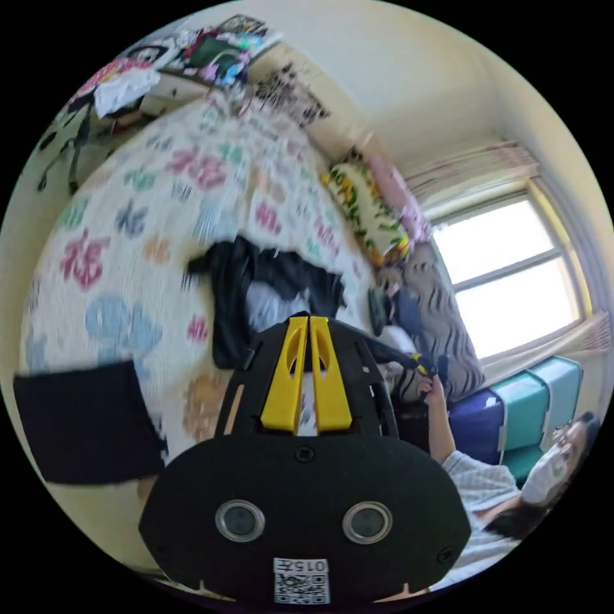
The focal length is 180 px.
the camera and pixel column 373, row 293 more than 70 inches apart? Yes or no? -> No.
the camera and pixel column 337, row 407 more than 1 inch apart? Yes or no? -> Yes.
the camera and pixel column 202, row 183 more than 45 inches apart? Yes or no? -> No.
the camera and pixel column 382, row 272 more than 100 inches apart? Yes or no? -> No.
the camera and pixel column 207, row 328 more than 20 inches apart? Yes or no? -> No.
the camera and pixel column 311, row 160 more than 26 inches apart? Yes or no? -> Yes.
